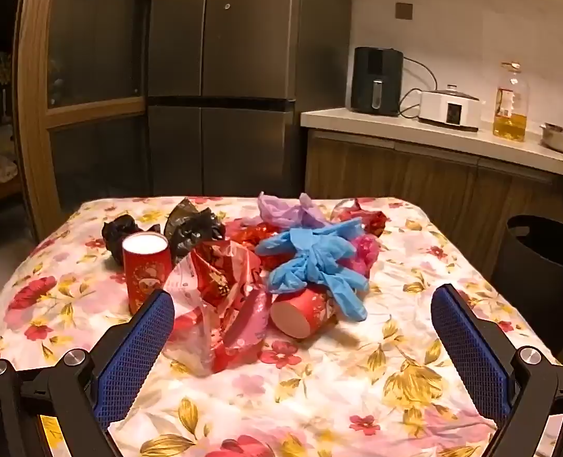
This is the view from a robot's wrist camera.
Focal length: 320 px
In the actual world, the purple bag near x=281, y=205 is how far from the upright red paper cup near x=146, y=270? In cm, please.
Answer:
20.7 cm
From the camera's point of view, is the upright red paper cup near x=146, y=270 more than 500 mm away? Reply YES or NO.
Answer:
NO
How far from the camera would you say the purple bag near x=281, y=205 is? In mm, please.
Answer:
441 mm
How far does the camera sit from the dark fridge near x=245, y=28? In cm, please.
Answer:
93.3 cm
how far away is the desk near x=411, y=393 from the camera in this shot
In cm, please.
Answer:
27.7 cm
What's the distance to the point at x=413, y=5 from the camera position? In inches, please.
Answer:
46.7 in
